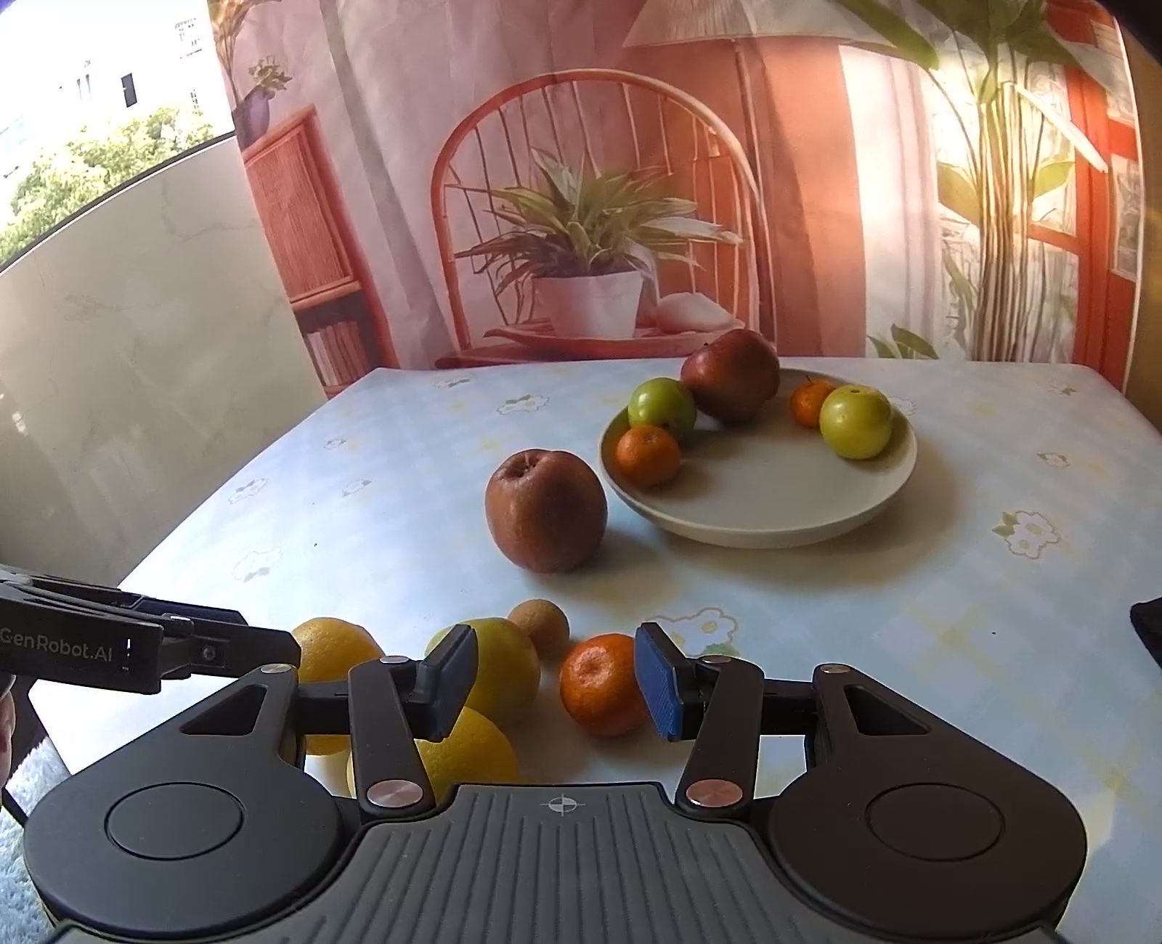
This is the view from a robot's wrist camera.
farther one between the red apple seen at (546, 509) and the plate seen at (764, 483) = The plate
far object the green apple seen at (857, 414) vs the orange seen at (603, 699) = The green apple
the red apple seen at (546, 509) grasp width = 63mm
